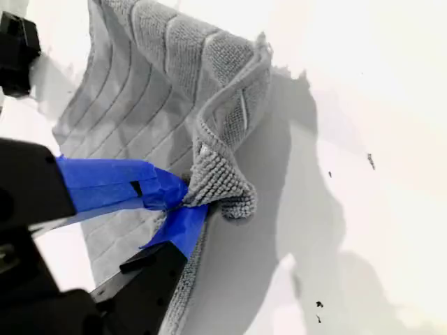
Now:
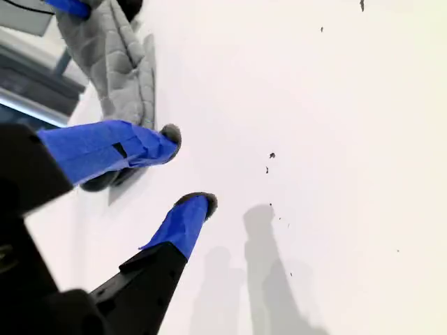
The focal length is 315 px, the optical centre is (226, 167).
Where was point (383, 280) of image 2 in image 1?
out of view
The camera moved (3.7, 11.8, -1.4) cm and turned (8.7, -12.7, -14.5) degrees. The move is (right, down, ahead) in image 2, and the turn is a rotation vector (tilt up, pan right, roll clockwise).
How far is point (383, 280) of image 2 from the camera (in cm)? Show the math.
In image 1: out of view, so can't triangulate
Estimated depth ≈ 11.6 cm
